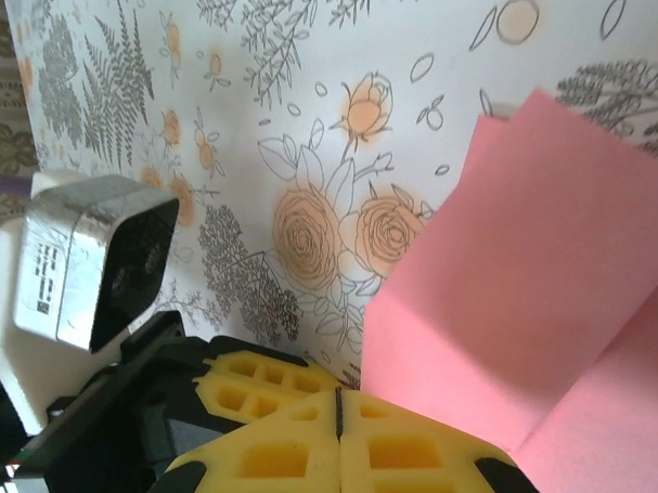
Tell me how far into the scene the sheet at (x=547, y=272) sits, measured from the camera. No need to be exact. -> Its depth is about 92 millimeters.
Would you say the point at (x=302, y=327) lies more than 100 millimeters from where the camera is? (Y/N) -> Y
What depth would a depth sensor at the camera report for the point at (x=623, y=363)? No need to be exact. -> That's 89 millimeters.
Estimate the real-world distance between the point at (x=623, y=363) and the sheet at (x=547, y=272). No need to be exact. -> ~25 millimeters
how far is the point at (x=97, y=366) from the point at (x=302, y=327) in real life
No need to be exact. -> Best guess: 76 millimeters.
